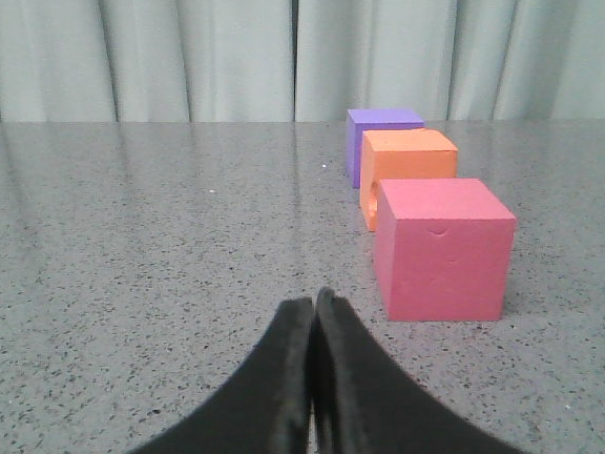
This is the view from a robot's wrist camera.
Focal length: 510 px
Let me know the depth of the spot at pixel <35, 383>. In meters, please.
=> About 0.235 m
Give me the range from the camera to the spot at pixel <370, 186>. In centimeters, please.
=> About 36.8 cm
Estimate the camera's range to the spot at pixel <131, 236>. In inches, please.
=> About 14.7 in
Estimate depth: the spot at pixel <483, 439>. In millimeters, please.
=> About 66 mm
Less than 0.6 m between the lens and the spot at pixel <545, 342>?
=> Yes
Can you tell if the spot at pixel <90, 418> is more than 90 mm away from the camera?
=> Yes
